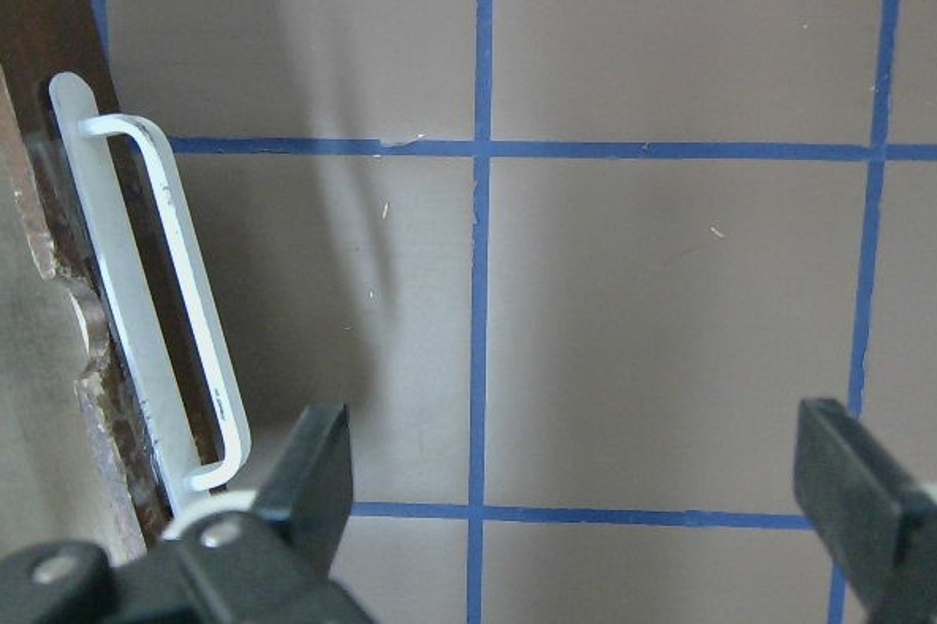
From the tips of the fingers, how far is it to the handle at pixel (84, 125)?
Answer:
Approximately 25.4 centimeters
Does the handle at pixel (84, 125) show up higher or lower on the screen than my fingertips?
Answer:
Higher
